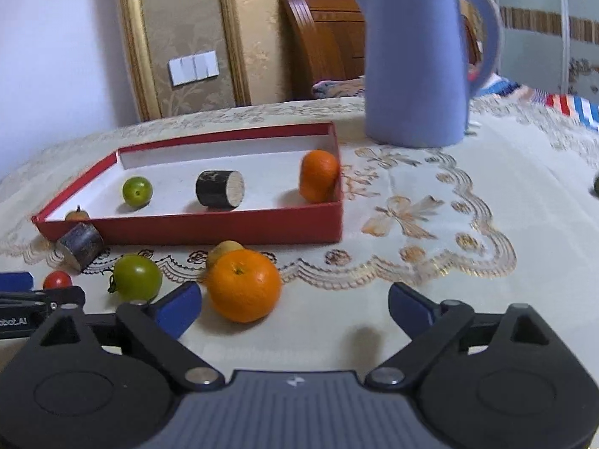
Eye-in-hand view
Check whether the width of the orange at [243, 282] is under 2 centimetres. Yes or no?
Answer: no
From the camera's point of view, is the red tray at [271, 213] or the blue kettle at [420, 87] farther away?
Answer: It would be the blue kettle.
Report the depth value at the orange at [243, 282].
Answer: About 16.7 centimetres from the camera.
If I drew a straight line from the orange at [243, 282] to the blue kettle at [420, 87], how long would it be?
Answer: That's roughly 32.2 centimetres.
